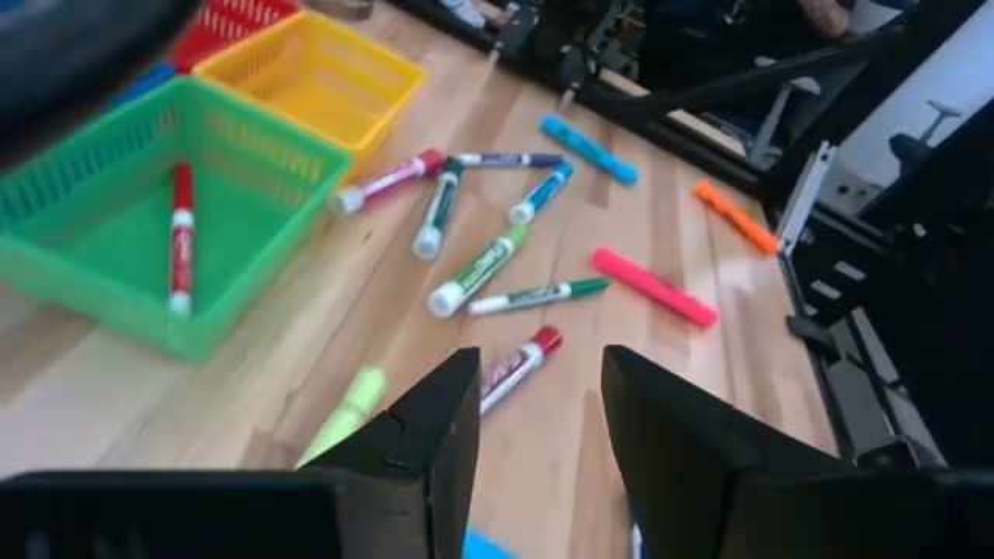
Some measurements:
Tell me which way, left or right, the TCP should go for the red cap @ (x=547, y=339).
Hmm, right.

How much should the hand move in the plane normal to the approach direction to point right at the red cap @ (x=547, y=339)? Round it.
Shift 1 in right and 4 in down.

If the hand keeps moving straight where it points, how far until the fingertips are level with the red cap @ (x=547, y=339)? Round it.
That'd be 8 in.

